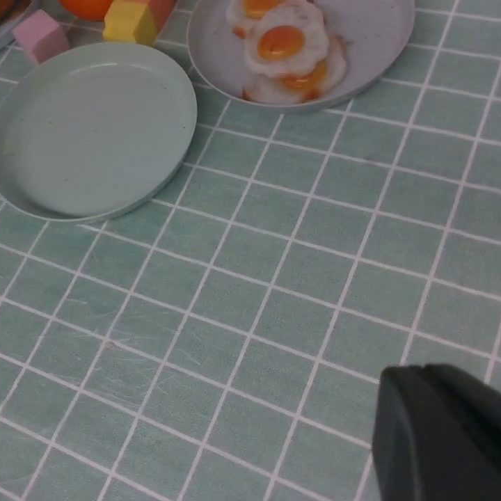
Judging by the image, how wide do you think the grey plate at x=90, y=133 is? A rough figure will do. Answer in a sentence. Width-wise, the grey plate at x=90, y=133 comes in at 18 centimeters.
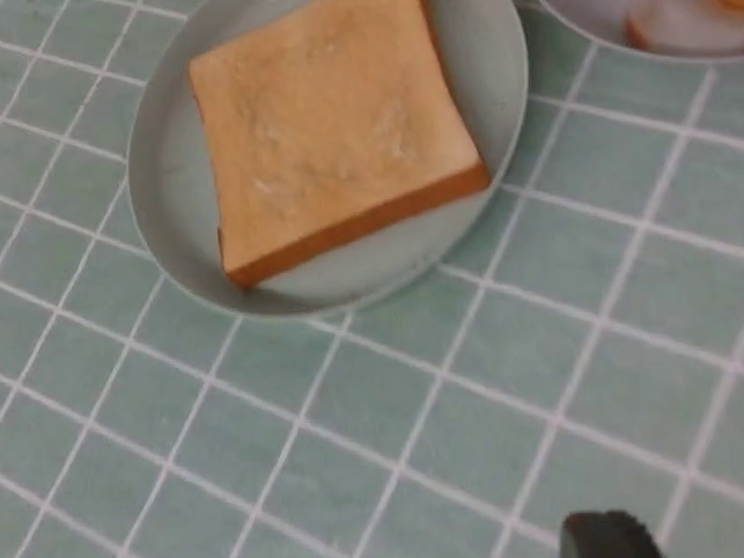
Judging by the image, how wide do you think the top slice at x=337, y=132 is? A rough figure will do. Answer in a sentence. Width-wise, the top slice at x=337, y=132 comes in at 11 centimeters.
